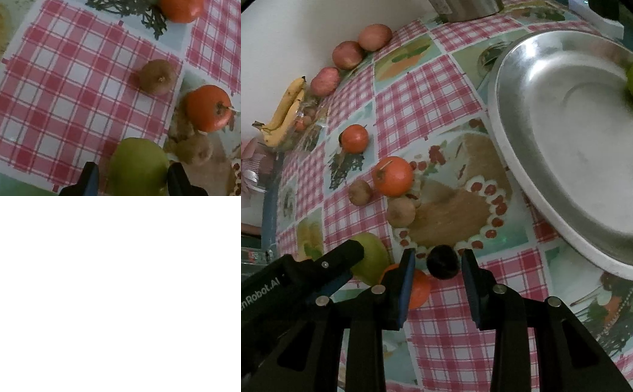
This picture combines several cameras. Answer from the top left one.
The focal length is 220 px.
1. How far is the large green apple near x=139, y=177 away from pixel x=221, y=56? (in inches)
5.8
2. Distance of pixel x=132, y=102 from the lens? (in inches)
6.3
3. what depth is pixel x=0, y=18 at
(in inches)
5.4
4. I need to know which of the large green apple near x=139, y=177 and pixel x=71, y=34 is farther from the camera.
pixel x=71, y=34
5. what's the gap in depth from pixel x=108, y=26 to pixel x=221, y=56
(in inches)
1.4
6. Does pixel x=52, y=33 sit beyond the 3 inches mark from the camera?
yes
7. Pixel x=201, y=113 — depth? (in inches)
6.0
